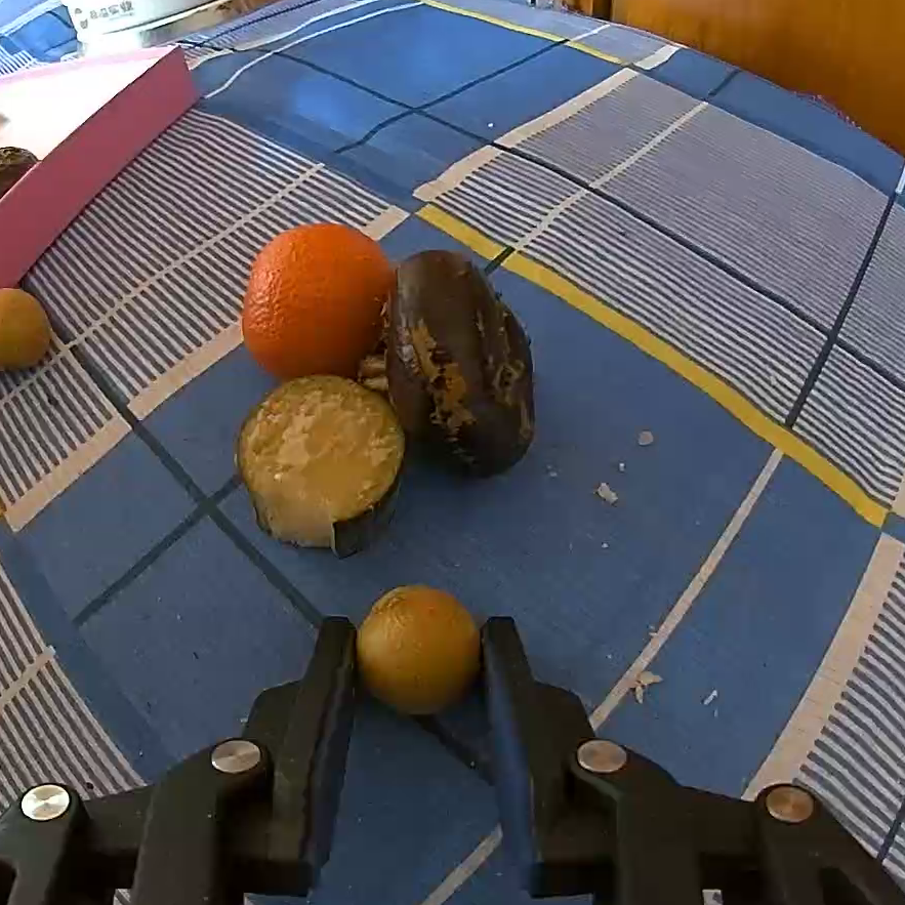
From the camera's view, which side of the orange at (318, 287) should I push, right or left, to slide it toward the dark fruit at (455, 352)? -> left
Suppose the image were accidentally flipped horizontally. Would the dark fruit at (455, 352) then show up to the left or right of the orange at (318, 287)? -> left
Sorting by position in the frame with the highest in the image listed first, which of the dark fruit at (455, 352) or the small brownish-yellow round fruit at (415, 643) comes first? -> the dark fruit
